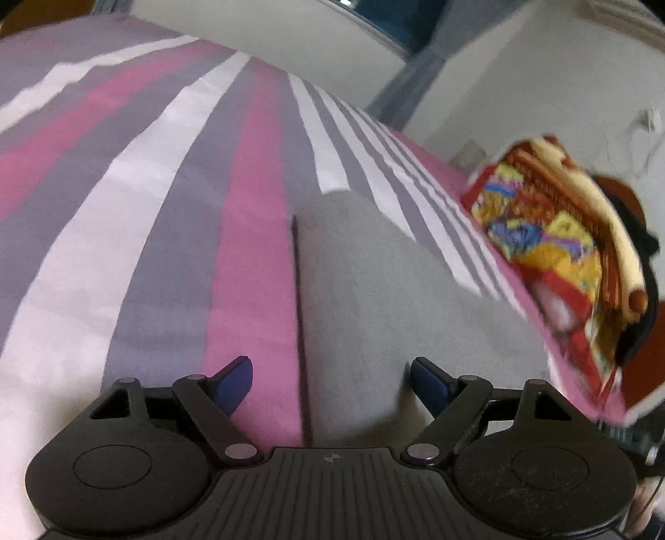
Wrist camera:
Q1. If you stretched a string from the surface at <518, 232> straight to the bed located at <137, 216>, how long would it be? (Unit: centimetres)
Answer 'none' if you can't see it.
A1. Approximately 83.2 centimeters

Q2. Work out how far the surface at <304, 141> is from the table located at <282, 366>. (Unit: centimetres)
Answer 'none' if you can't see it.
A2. none

Q3. Straight-line distance, the surface at <560, 201> to the surface at <230, 290>? (Unit: centimetres)
A3. Approximately 86.4 centimeters

